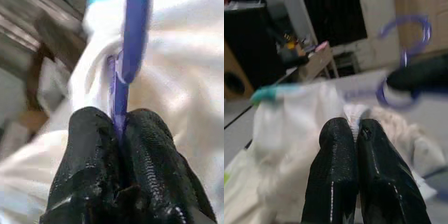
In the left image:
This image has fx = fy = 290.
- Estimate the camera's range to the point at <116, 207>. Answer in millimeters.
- 62 mm.
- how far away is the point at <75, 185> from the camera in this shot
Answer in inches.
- 2.4 in.
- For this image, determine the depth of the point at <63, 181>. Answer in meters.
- 0.065 m.
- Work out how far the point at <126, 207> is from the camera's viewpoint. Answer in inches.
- 2.5 in.
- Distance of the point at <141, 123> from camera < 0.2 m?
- Yes.
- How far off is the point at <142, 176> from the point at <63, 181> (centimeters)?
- 1.8 cm.
